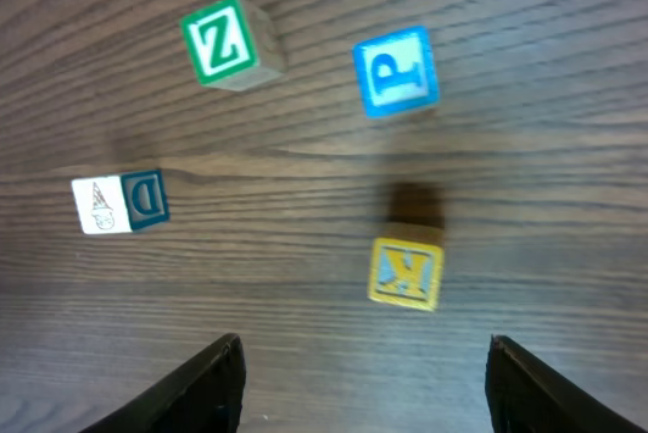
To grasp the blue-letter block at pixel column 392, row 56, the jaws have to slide right.
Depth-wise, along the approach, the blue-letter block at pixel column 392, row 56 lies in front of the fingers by four inches.
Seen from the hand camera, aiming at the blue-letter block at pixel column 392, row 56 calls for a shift up.
